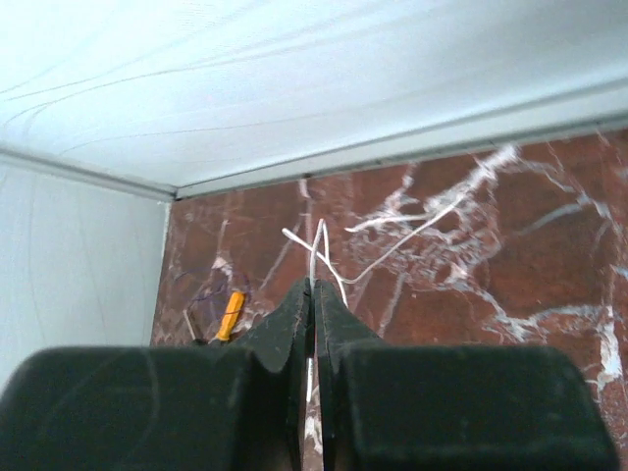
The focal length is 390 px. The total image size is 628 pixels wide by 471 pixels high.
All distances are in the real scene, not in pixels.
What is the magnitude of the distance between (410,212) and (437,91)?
113 mm

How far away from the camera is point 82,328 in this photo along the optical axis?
0.724 metres

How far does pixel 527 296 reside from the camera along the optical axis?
284mm

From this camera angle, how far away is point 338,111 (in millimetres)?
356

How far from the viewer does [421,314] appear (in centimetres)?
34.4

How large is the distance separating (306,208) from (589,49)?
0.314 m

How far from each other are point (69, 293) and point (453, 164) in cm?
70.9

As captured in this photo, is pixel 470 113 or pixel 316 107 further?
pixel 316 107

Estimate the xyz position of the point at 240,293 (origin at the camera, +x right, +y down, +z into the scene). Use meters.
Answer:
(-0.107, 0.078, 0.542)

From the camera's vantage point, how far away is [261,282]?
523mm

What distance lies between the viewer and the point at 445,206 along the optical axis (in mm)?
342

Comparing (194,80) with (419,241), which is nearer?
(194,80)

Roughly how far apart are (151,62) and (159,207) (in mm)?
569

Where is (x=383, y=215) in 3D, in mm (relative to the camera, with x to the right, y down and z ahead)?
(67, -23, 391)

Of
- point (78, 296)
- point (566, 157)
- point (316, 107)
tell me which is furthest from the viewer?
point (78, 296)

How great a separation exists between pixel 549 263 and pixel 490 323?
0.208 feet

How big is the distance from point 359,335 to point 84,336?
79.8cm

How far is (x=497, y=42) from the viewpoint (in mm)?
234

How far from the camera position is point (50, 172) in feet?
2.216

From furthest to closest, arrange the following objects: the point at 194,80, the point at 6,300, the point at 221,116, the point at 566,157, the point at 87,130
the point at 6,300 → the point at 87,130 → the point at 221,116 → the point at 194,80 → the point at 566,157

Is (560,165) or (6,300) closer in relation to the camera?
(560,165)

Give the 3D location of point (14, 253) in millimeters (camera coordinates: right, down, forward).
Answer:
(-519, 26, 653)

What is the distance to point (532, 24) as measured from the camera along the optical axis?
8.51 inches
